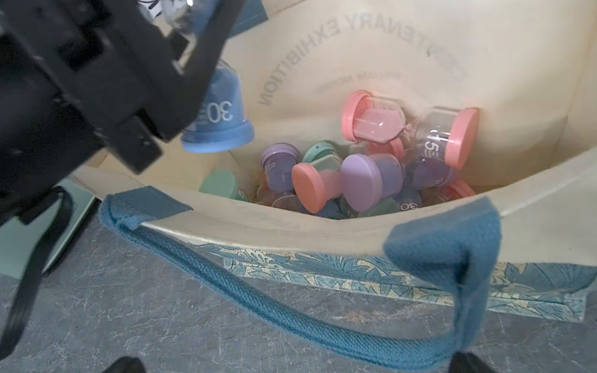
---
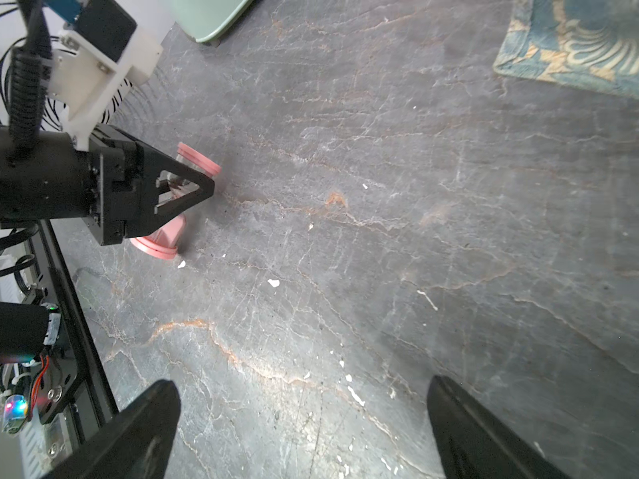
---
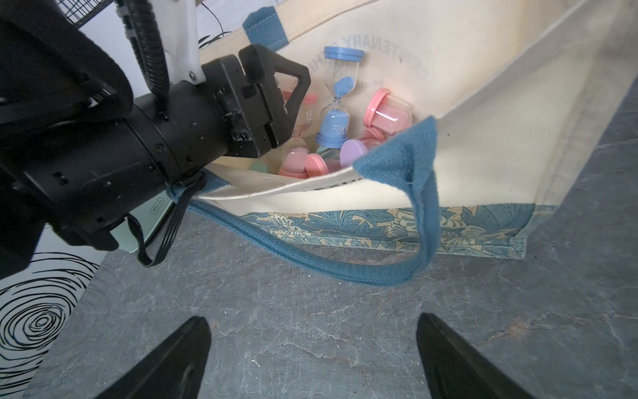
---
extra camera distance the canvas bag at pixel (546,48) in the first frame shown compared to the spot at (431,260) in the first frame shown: 80 millimetres
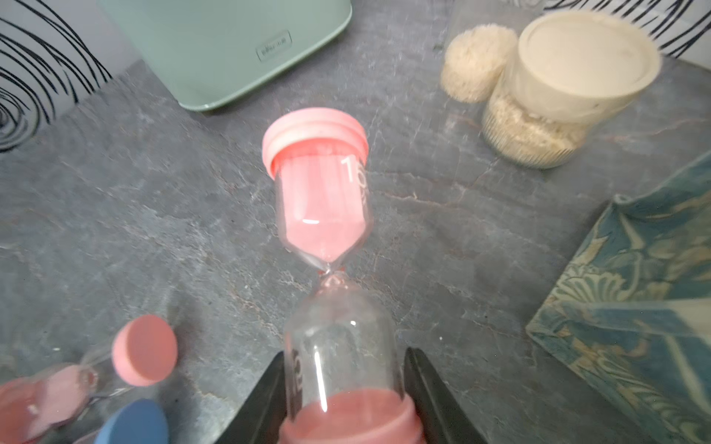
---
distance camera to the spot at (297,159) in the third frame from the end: 253 millimetres
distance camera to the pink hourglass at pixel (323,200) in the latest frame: 92 millimetres
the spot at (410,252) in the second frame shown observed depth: 188 millimetres
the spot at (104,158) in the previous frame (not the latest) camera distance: 121 millimetres
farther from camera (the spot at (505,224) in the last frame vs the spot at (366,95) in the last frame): the spot at (366,95) in the last frame
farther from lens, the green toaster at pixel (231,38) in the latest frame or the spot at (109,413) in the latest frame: the green toaster at pixel (231,38) in the latest frame
